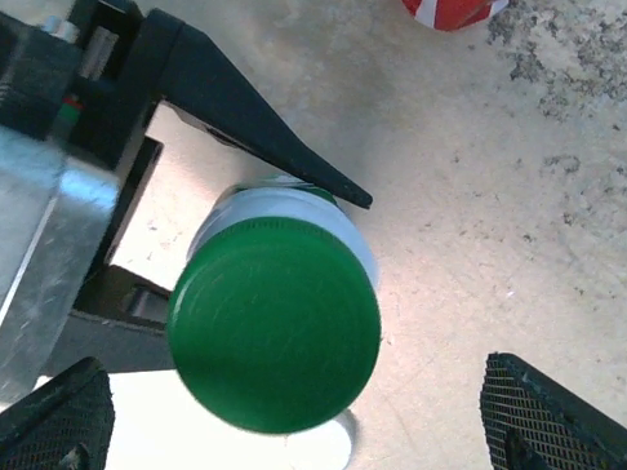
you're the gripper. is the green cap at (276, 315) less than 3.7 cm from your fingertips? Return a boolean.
true
